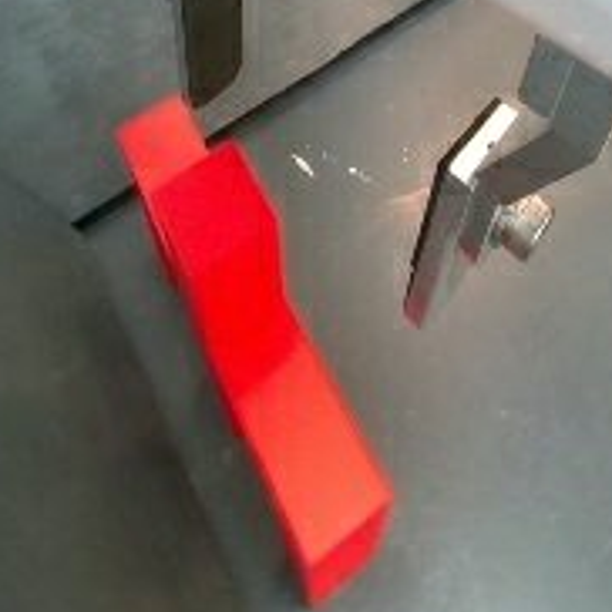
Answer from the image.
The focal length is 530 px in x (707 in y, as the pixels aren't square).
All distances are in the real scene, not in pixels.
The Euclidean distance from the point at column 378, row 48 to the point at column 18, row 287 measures 23.7 centimeters.
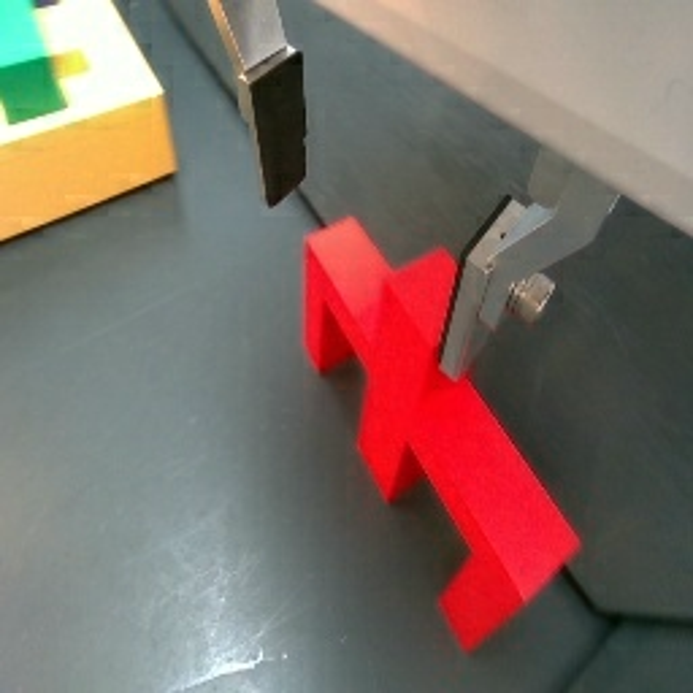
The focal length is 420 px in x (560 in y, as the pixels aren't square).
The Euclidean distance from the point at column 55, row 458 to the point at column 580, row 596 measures 27.8 centimeters.
